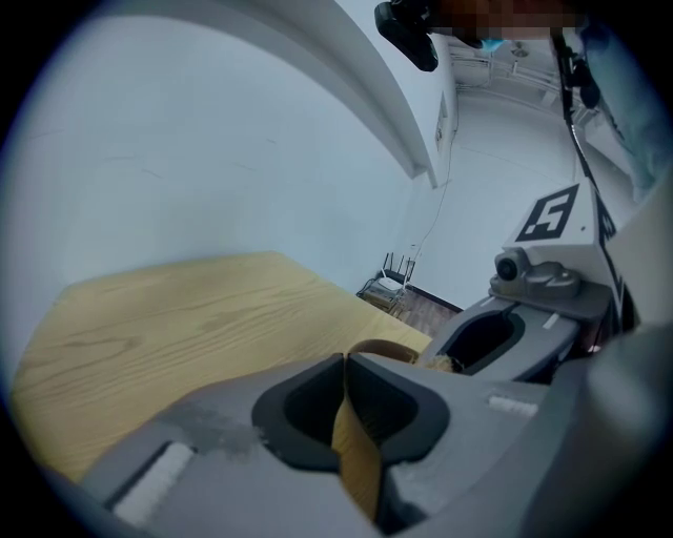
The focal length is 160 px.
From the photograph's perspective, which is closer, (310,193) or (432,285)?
(310,193)

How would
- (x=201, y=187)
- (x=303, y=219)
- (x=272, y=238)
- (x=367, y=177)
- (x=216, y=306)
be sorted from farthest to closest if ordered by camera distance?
(x=367, y=177), (x=303, y=219), (x=272, y=238), (x=201, y=187), (x=216, y=306)

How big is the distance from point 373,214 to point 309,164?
541mm

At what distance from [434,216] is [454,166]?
62.8 centimetres

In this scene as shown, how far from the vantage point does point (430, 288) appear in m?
1.82

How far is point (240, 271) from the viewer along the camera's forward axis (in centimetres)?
29.7

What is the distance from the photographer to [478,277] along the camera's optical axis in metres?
1.48

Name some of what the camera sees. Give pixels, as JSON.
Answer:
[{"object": "wooden bowl", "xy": [383, 348]}]

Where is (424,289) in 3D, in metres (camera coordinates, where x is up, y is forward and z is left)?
(-0.233, 1.851, -1.056)

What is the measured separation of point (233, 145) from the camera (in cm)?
26.8

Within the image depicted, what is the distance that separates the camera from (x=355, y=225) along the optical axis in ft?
2.62

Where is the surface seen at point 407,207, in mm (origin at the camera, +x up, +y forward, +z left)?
(566, 1297, -600)

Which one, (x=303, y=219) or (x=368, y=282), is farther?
(x=368, y=282)

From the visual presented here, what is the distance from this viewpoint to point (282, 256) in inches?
17.07

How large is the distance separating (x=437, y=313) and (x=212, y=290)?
2.05 metres

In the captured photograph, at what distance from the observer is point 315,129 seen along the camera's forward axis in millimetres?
394

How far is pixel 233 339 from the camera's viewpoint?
158mm

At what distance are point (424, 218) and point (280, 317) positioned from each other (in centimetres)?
189.1
